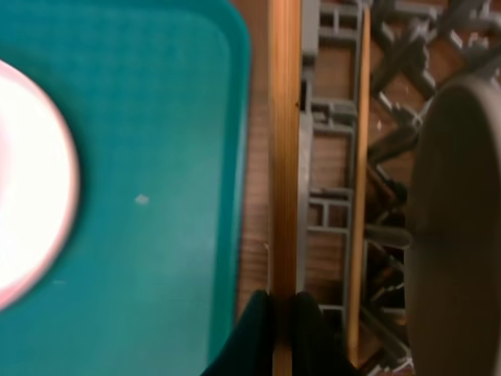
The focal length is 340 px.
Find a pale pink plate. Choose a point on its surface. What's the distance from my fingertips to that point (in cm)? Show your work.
Where the fingertips would meet: pixel (280, 310), depth ≈ 9.5 cm
Pale pink plate: pixel (14, 160), depth ≈ 22.9 cm
Ahead = object depth - fingertip depth = 22.9 - 9.5 = 13.4 cm
Right of the fingertips ≈ -18.2 cm
Down from the fingertips ≈ -5.3 cm
Straight-line distance = √(ahead² + right² + down²) = √(13.4² + (-18.2)² + (-5.3)²) = 23.2 cm
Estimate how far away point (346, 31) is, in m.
0.245
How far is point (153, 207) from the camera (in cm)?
24.0
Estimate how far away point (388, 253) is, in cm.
23.1
